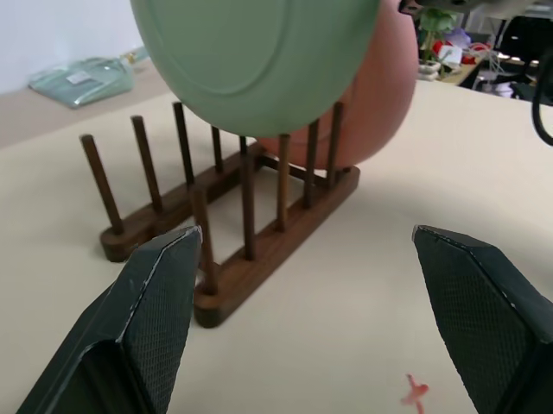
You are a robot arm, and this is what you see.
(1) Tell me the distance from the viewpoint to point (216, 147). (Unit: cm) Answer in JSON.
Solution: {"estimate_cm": 31.0}
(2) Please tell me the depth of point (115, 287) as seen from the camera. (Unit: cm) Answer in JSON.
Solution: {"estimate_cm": 6.5}
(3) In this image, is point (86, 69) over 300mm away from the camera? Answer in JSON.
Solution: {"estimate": true}
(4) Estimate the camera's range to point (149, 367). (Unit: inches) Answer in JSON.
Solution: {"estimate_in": 2.5}
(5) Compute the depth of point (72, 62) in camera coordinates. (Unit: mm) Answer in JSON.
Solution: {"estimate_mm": 580}
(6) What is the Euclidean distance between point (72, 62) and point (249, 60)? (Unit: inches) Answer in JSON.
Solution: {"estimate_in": 21.2}
